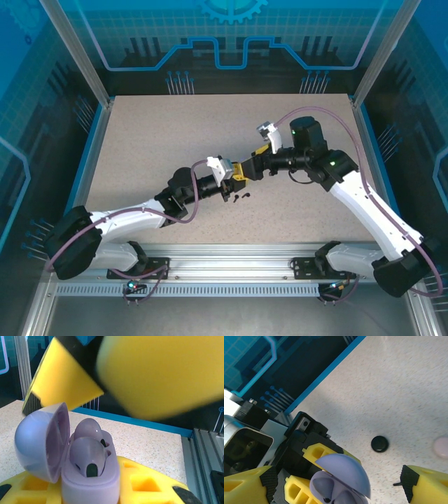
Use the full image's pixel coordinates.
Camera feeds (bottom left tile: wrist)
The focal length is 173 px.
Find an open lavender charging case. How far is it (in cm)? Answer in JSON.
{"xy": [91, 484], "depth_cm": 4.9}
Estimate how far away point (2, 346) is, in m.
0.690
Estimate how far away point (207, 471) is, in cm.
42.9
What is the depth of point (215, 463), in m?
0.451
